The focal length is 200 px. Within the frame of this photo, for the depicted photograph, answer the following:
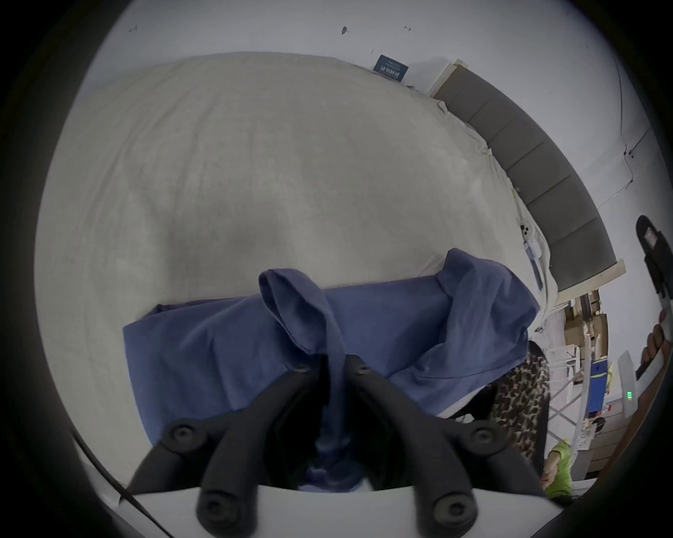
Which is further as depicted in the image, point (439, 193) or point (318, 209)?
point (439, 193)

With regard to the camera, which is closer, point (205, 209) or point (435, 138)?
point (205, 209)

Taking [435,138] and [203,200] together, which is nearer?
[203,200]

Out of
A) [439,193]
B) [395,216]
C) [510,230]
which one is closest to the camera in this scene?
[395,216]

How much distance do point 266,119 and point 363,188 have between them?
0.585 ft

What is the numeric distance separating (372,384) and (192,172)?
0.244 m

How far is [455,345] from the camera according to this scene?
0.147 m

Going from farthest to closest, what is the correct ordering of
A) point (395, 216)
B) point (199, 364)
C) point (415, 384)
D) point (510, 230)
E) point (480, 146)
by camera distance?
point (480, 146)
point (510, 230)
point (395, 216)
point (415, 384)
point (199, 364)

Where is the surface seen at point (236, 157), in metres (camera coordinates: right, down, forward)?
(-0.114, -0.129, 0.185)

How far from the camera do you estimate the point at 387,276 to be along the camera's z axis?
0.203 m

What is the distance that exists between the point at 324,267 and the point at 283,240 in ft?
0.148

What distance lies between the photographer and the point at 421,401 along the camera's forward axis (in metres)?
0.144

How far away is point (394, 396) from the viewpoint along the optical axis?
0.214 ft

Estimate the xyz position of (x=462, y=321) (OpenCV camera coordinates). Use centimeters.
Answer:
(11.5, 4.7, 15.4)

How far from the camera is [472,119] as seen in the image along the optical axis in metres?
0.577

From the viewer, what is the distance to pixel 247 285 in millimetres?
150

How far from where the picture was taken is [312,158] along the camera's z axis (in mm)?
222

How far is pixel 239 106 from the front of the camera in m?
0.217

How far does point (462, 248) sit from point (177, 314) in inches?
14.23

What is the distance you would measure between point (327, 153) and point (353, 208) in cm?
9.1

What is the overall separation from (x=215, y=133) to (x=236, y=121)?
0.134 ft

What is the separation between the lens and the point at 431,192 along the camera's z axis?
0.952 feet

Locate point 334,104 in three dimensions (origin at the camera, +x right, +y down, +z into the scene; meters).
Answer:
(-0.004, -0.320, 0.299)
